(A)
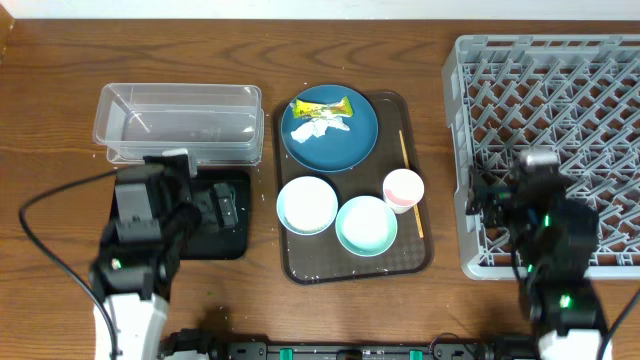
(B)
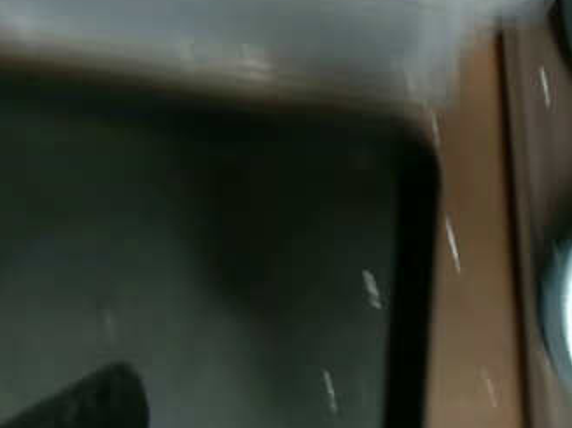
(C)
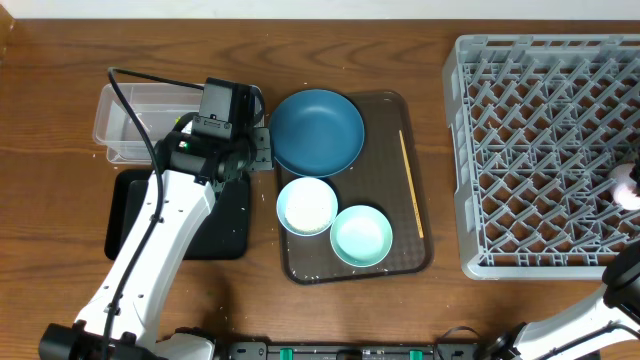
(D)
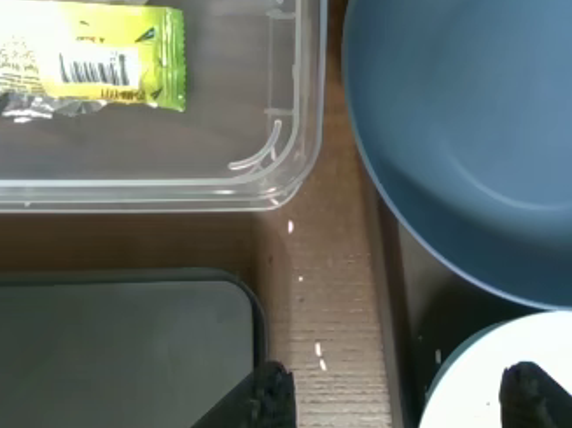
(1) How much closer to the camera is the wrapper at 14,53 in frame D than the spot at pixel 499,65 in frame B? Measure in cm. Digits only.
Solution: 5.3
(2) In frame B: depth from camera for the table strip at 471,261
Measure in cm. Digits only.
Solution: 27.6
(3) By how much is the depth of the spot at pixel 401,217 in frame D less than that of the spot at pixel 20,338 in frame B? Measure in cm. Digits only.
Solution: 4.7
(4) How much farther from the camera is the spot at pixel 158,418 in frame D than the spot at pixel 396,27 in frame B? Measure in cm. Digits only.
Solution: 4.7
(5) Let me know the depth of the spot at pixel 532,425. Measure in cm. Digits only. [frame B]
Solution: 26.0
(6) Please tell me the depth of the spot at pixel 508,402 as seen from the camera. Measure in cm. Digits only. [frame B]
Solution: 26.5
